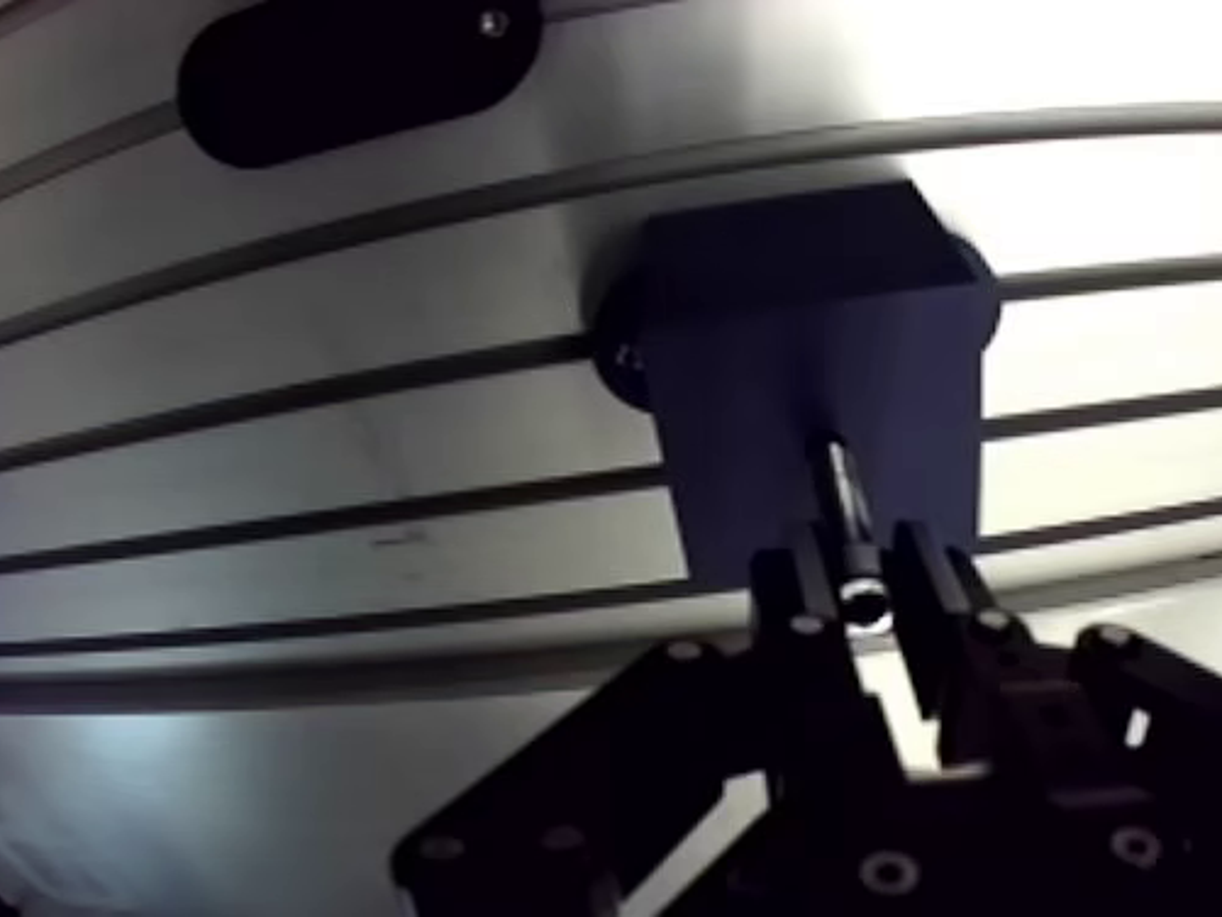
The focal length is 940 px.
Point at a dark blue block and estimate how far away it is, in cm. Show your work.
Position in the image: (820, 315)
Opposite edges: (653, 407), (979, 359)
Size in pixels = √((979 − 653)² + (407 − 359)²) = 330 px
Actual size ≈ 7.3 cm
Depth = focal length × actual size / size in pixels = 940 × 7.3 / 330 = 20.8 cm
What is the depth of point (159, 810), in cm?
41.2
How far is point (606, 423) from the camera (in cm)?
29.2
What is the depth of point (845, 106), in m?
0.234
